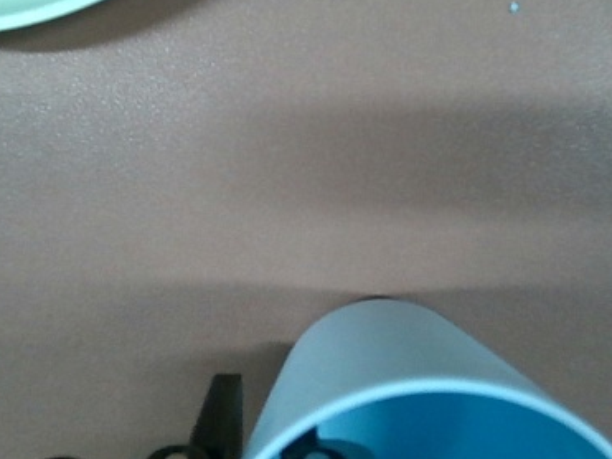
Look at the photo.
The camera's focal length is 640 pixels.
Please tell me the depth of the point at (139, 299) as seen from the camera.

Around 186 mm.

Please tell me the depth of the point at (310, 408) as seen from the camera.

Around 116 mm.

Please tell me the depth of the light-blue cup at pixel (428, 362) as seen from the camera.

Around 125 mm.

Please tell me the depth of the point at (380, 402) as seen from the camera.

Around 187 mm.

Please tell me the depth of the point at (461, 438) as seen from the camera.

Around 180 mm.

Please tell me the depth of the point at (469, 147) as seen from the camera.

Around 176 mm.

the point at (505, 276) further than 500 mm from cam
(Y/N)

N

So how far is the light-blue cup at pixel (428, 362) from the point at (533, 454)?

Looks like 49 mm.

